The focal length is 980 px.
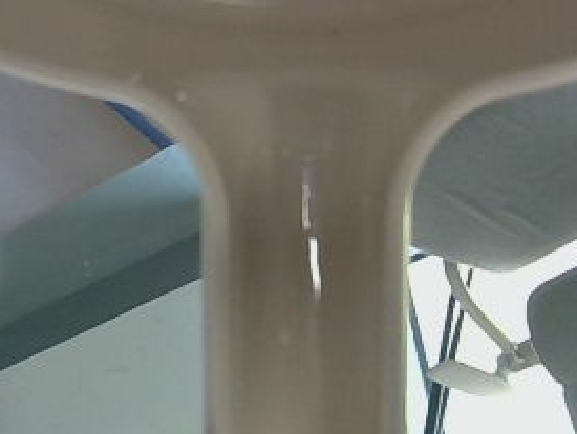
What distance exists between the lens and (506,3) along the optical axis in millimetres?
187

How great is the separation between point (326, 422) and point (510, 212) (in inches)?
53.15

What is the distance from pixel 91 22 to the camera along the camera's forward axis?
17.5 cm

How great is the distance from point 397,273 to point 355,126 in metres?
0.024

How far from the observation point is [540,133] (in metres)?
1.314

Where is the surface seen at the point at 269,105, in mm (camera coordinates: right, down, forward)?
(-3, -17, 152)

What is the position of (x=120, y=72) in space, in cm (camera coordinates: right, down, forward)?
(-2.6, -2.3, 15.3)

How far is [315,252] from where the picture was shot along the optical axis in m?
0.148

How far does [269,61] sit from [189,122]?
0.065ft

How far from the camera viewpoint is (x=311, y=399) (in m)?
0.144

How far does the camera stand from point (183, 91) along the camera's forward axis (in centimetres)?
15.0

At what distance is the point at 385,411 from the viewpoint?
0.143 meters

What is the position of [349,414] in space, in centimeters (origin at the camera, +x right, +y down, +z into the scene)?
(0.9, 2.9, 14.3)

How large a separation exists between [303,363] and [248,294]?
13mm

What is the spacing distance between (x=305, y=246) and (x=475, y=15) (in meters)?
0.065

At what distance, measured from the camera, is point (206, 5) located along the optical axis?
0.628ft

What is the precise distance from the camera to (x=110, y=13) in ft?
0.598

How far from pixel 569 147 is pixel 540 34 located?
1223 mm
